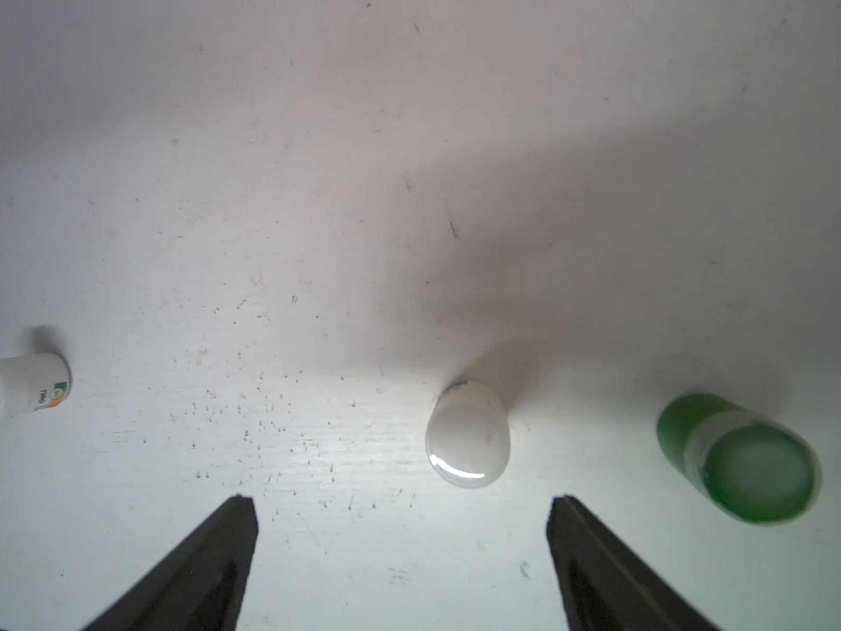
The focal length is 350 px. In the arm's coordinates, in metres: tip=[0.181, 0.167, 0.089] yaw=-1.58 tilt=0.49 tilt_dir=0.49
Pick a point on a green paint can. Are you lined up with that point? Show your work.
Green paint can: pixel (741, 458)
Going straight down, the gripper lands at: (430, 442)
Error right in the image ≈ 0.104 m
Error up in the image ≈ 0.006 m (measured in the arm's xy plane; from this camera angle, the point appears below the landing spot)
Image right, in the arm's axes = (cos(yaw), sin(yaw)) = (cos(-1.58), sin(-1.58)) = (-0.009, -1.000)
Image up, in the arm's axes = (-sin(yaw), cos(yaw)) = (1.000, -0.009)
Move = error right · image right + error up · image up = 0.104 · (-0.009, -1.000) + 0.006 · (1.000, -0.009) = (0.005, -0.104) m
New position = tip + move = (0.181, 0.167) + (0.005, -0.104) = (0.186, 0.063) m
Distance to move = √(0.005² + (-0.104)²) = 0.104 m
Lined up (within 0.02 m)? 0.104 ≥ 0.02, so no
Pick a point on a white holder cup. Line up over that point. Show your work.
White holder cup: pixel (13, 386)
Going straight down, the gripper lands at: (430, 442)
Error right in the image ≈ -0.243 m
Error up in the image ≈ 0.004 m
Image right, in the arm's axes = (cos(yaw), sin(yaw)) = (cos(-1.58), sin(-1.58)) = (-0.009, -1.000)
Image up, in the arm's axes = (-sin(yaw), cos(yaw)) = (1.000, -0.009)
Move = error right · image right + error up · image up = -0.243 · (-0.009, -1.000) + 0.004 · (1.000, -0.009) = (0.006, 0.243) m
New position = tip + move = (0.181, 0.167) + (0.006, 0.243) = (0.187, 0.410) m
Distance to move = √(0.006² + 0.243²) = 0.243 m
Lined up already (within 0.02 m)? 0.243 ≥ 0.02, so no
